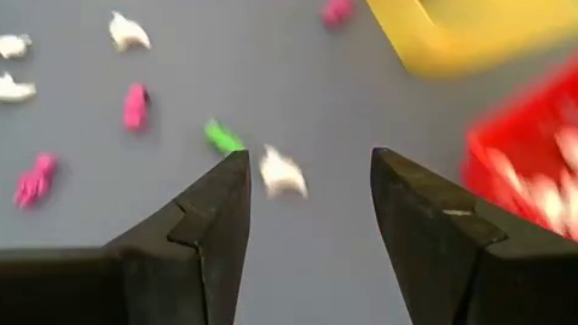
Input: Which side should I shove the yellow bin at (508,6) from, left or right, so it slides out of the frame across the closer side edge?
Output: left
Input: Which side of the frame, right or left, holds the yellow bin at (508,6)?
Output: right
